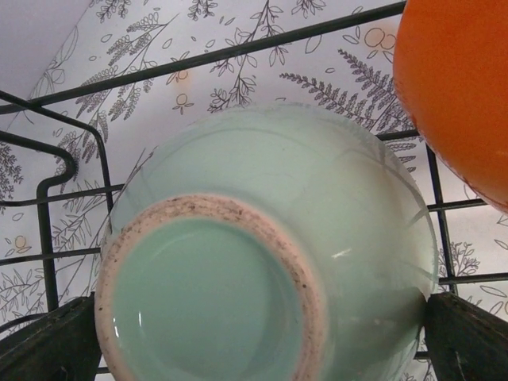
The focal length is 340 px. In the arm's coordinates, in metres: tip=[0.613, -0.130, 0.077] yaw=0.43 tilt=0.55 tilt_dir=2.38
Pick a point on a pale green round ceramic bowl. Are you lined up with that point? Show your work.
Pale green round ceramic bowl: pixel (271, 252)
Going straight down, the gripper lands at: (263, 313)
Error right in the picture: about 0.007 m
Error up in the picture: about 0.020 m
Picture right, in the arm's axes = (cos(yaw), sin(yaw)) = (cos(0.43), sin(0.43)) = (0.909, 0.417)
Picture up, in the arm's axes = (-sin(yaw), cos(yaw)) = (-0.417, 0.909)
Move = error right * picture right + error up * picture up = 0.007 * (0.909, 0.417) + 0.020 * (-0.417, 0.909) = (-0.002, 0.021) m
Target = tip + move = (0.613, -0.130) + (-0.002, 0.021) = (0.611, -0.109) m
Distance to move = sqrt((-0.002)^2 + 0.021^2) = 0.021 m
Lined up (within 0.02 m)? 0.021 >= 0.02, so no
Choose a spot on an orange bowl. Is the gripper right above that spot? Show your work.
Orange bowl: pixel (492, 59)
Going straight down, the gripper lands at: (263, 313)
Error right in the picture: about 0.048 m
Error up in the picture: about 0.055 m
Picture right, in the arm's axes = (cos(yaw), sin(yaw)) = (cos(0.43), sin(0.43)) = (0.909, 0.417)
Picture up, in the arm's axes = (-sin(yaw), cos(yaw)) = (-0.417, 0.909)
Move = error right * picture right + error up * picture up = 0.048 * (0.909, 0.417) + 0.055 * (-0.417, 0.909) = (0.021, 0.070) m
Target = tip + move = (0.613, -0.130) + (0.021, 0.070) = (0.634, -0.060) m
Distance to move = sqrt(0.021^2 + 0.070^2) = 0.073 m
Lined up (within 0.02 m)? 0.073 >= 0.02, so no
